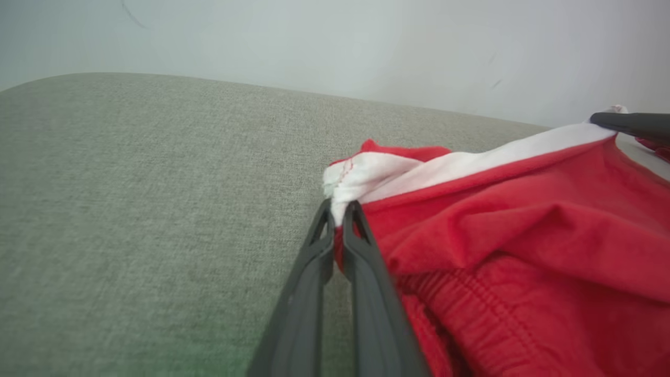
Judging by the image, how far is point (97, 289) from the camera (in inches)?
3.47

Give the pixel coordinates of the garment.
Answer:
(513, 252)

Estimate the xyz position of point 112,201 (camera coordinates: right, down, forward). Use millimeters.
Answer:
(-103, 9, 116)

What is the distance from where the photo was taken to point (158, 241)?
0.344 feet

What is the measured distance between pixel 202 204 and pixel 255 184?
1.08 inches

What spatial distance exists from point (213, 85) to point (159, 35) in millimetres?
194

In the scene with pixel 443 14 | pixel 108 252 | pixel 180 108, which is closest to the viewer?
pixel 108 252

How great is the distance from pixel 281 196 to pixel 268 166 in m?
0.03

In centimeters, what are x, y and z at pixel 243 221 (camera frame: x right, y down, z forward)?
(-4.1, 1.8, 11.8)

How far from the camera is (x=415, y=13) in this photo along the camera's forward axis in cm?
33.4

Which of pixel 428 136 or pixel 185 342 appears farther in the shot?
pixel 428 136

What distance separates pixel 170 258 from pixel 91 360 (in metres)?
0.04

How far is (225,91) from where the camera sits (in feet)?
0.73

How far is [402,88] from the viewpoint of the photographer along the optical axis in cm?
40.6

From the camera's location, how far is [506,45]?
0.37m

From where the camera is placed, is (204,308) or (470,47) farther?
(470,47)

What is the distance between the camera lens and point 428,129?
0.723 ft

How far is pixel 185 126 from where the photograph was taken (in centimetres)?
16.8
